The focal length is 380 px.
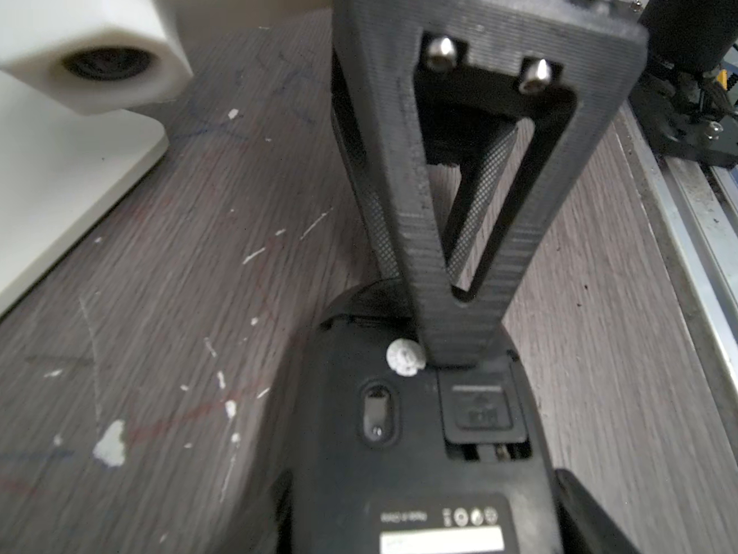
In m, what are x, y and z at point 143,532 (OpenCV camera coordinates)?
(-0.052, 0.056, 0.096)

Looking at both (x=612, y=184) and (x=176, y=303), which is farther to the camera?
(x=612, y=184)

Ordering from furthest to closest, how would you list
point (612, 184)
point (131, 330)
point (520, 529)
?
point (612, 184) > point (131, 330) > point (520, 529)

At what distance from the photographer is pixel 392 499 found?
0.070 m

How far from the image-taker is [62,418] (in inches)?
4.30

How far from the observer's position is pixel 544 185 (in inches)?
3.13

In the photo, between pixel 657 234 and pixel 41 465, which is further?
pixel 657 234

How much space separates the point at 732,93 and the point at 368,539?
0.343 metres

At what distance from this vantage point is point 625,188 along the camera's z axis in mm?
187

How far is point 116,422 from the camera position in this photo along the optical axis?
109 mm

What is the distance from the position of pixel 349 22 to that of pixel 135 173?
4.61 inches

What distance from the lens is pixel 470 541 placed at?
0.065 metres

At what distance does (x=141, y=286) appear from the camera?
0.132 metres

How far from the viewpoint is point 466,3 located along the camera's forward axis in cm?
6.6

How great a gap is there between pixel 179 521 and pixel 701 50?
0.349 meters

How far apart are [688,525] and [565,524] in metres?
0.065

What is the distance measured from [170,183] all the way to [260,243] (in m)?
0.045

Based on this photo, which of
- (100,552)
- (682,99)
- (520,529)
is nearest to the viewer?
(520,529)

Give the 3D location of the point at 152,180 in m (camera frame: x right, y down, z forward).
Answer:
(-0.082, -0.035, 0.158)

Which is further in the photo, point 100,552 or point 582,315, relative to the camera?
point 582,315

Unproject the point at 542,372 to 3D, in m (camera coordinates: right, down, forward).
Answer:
(0.061, 0.031, 0.125)

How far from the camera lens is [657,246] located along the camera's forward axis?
0.539 ft
